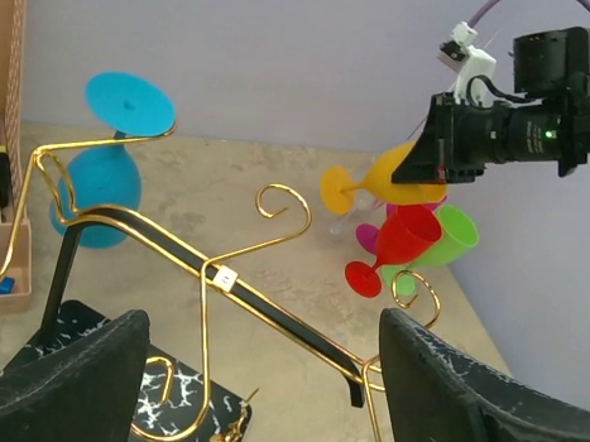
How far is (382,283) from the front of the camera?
0.882m

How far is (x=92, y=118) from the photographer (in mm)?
777

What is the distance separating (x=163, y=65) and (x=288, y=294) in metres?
0.401

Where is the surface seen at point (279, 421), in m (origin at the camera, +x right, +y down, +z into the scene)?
(-0.020, 0.259, 0.625)

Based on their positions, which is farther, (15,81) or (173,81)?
(173,81)

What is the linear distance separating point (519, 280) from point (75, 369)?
0.955 m

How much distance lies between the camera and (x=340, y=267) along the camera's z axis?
2.819 feet

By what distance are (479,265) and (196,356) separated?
0.628m

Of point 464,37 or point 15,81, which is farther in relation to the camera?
point 15,81

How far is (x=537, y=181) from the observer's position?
900 mm

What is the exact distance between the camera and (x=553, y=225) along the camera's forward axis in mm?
873

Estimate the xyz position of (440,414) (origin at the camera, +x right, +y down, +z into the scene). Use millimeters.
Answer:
(27, 36, 91)

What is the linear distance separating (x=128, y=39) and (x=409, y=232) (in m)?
0.491

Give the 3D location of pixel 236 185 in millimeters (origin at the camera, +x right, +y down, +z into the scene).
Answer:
(-102, -63, 864)

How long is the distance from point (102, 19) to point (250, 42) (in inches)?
8.82

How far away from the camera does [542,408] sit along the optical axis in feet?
0.245

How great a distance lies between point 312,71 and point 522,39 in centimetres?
47.0

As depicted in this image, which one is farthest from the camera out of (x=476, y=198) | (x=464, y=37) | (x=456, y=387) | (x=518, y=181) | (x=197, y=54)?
(x=476, y=198)

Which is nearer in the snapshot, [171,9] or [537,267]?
[171,9]

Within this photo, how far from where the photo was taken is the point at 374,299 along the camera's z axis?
849mm

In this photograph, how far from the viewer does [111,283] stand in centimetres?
63.5

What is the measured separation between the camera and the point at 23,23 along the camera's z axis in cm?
52.2

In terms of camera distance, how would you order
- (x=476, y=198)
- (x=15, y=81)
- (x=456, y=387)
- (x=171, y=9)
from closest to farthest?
(x=456, y=387)
(x=15, y=81)
(x=171, y=9)
(x=476, y=198)
